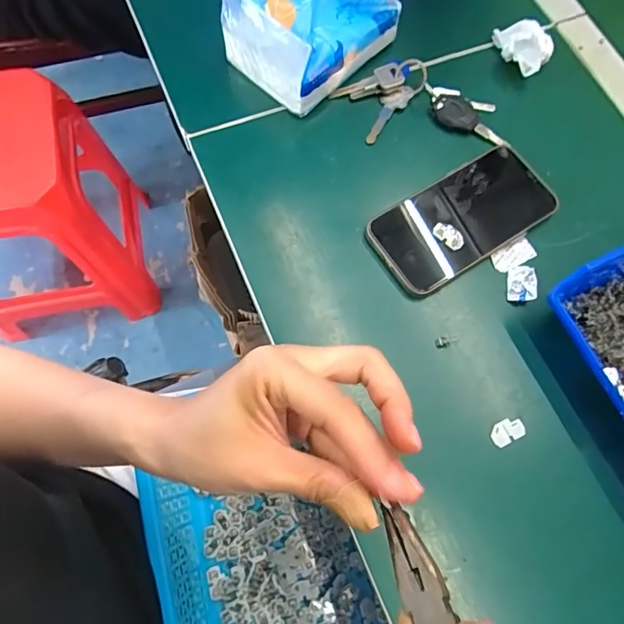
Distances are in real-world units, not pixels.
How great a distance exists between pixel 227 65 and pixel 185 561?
17.99 inches

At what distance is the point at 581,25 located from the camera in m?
0.50

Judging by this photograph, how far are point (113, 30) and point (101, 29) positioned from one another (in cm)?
2.1

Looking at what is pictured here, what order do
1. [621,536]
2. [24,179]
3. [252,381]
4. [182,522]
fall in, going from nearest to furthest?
[252,381] → [621,536] → [182,522] → [24,179]

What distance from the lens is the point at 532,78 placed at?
0.45m

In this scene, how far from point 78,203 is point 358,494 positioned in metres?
0.75

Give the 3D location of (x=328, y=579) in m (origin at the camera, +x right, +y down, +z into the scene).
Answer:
(0.015, 0.243, 0.425)

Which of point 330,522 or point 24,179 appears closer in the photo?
point 330,522

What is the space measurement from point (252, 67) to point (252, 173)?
9.7cm

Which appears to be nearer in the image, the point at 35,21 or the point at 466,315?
the point at 466,315

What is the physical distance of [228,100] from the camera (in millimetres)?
460

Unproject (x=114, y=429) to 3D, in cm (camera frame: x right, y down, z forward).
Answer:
(-10.5, 6.3, 24.9)

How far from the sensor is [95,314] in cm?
114.4

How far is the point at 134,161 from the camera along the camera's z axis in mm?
1311

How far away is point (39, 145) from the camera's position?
0.77 metres

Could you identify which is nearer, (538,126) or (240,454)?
(240,454)

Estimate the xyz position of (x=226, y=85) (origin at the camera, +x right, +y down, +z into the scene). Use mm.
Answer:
(-85, -223, 461)

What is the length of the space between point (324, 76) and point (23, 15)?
0.70 meters

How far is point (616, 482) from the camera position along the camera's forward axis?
0.35m

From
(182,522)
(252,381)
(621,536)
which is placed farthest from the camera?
(182,522)

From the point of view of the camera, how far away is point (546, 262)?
1.310ft

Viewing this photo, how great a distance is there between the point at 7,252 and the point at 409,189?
3.691ft

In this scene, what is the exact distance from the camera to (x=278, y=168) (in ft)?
1.36
